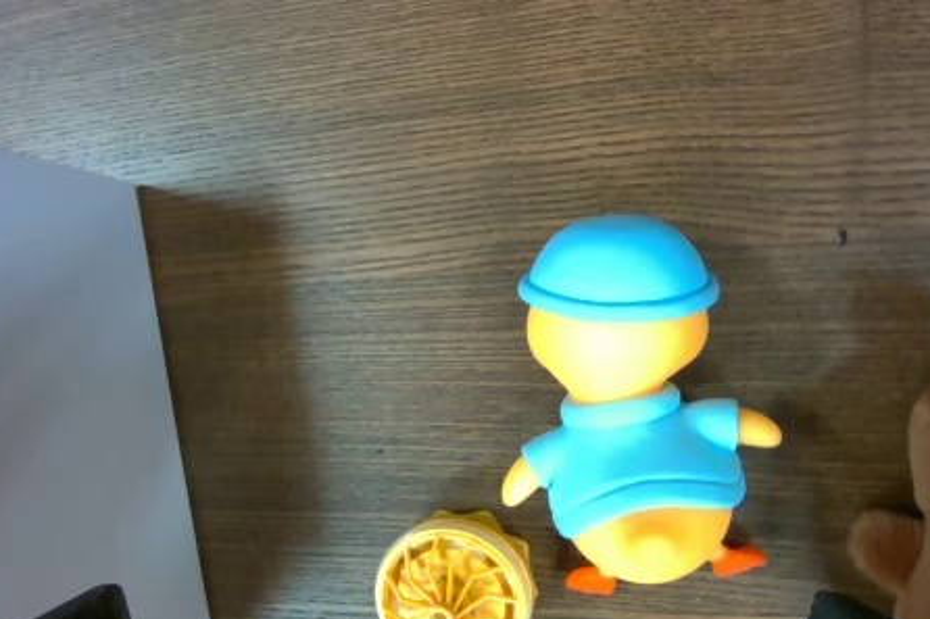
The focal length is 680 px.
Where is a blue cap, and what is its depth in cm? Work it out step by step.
Location: (620, 271)
Opposite edges: (532, 267), (705, 267)
Span in the image = 705 - 532 = 173 px
Real span ≈ 4.6 cm
Depth = focal length · real span / span in the image = 680 · 4.6 / 173 = 18.1 cm
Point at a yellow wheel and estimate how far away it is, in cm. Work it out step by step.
Location: (453, 572)
Opposite edges: (376, 593), (534, 593)
Span in the image = 534 - 376 = 158 px
Real span ≈ 5.1 cm
Depth = focal length · real span / span in the image = 680 · 5.1 / 158 = 21.9 cm
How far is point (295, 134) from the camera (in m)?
0.24
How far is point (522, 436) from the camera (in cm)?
22.9
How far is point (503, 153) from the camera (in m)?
0.22
